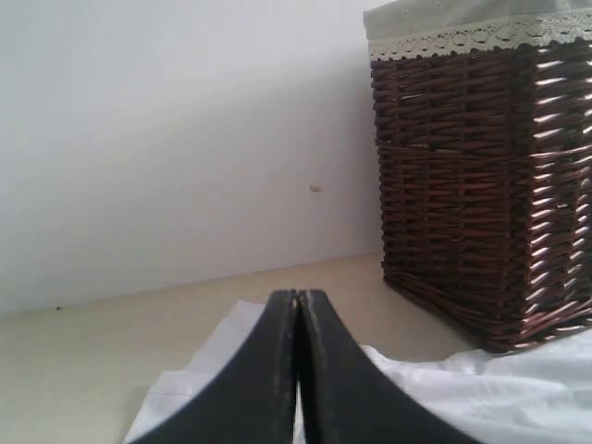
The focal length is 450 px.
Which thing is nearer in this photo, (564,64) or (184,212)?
(564,64)

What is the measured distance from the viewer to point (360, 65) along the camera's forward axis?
0.624 m

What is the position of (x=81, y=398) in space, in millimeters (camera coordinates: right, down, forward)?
(-211, 196, 458)

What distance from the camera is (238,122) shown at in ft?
2.026

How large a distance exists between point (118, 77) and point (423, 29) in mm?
372

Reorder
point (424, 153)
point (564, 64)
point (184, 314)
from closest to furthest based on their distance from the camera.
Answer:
point (564, 64)
point (424, 153)
point (184, 314)

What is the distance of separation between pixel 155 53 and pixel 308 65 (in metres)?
0.196

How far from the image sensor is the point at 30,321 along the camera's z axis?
621 mm

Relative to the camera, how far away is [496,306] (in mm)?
442

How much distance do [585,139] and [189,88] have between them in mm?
444

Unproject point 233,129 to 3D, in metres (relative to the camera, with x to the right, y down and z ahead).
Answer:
(-0.083, -0.098, 0.620)

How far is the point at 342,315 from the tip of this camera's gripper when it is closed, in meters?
0.448

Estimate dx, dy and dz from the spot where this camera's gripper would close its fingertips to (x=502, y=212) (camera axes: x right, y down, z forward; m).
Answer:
(0.186, -0.022, 0.294)

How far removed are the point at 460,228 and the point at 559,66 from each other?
17.2 centimetres

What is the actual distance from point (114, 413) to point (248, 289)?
24.4cm

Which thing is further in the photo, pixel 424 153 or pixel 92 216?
pixel 92 216

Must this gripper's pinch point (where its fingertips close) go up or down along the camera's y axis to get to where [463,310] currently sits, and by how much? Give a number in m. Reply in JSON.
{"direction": "down", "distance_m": 0.082}

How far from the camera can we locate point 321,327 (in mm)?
93

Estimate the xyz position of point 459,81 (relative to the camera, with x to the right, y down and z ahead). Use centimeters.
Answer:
(15.1, -11.0, 42.0)

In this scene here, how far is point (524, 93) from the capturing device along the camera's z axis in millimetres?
368

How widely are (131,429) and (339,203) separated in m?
0.398

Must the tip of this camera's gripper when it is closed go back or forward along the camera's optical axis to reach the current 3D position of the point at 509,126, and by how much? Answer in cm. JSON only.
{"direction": "forward", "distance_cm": 26.6}

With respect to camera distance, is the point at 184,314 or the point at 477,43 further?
the point at 184,314

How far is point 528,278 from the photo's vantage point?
0.420m

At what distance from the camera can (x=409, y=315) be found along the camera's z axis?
0.535 meters

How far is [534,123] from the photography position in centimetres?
37.1

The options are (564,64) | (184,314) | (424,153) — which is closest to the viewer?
(564,64)
